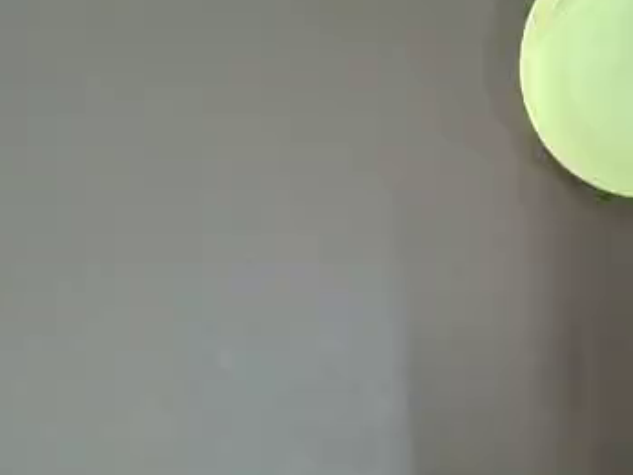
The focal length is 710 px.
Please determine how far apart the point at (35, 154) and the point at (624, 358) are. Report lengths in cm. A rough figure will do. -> 48cm
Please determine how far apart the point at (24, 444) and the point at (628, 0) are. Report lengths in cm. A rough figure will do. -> 58cm
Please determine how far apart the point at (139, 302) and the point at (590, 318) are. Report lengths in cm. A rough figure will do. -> 35cm
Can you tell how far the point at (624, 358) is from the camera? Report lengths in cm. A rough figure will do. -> 51cm
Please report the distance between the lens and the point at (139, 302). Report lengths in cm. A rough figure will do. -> 57cm
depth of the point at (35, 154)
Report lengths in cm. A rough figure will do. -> 58cm
